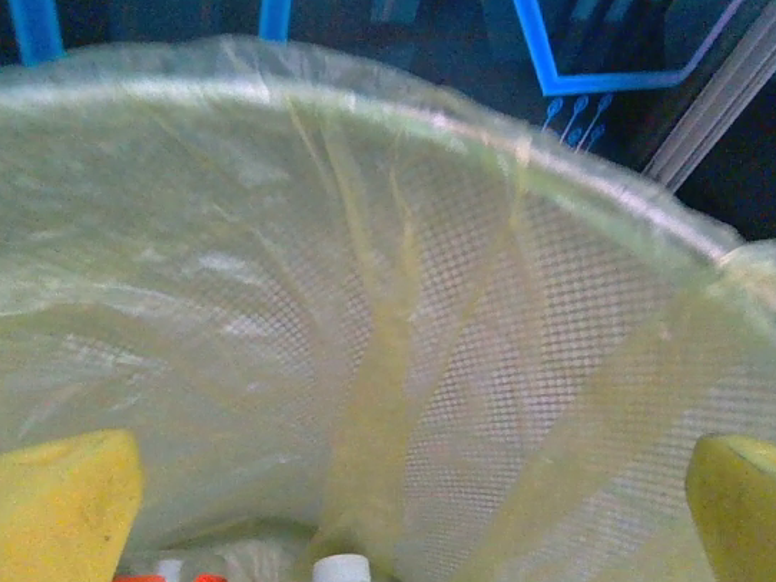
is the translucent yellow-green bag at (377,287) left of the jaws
Yes.
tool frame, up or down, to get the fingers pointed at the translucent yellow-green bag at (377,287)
Down.
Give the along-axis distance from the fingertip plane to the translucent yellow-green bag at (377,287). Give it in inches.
3.9 inches.
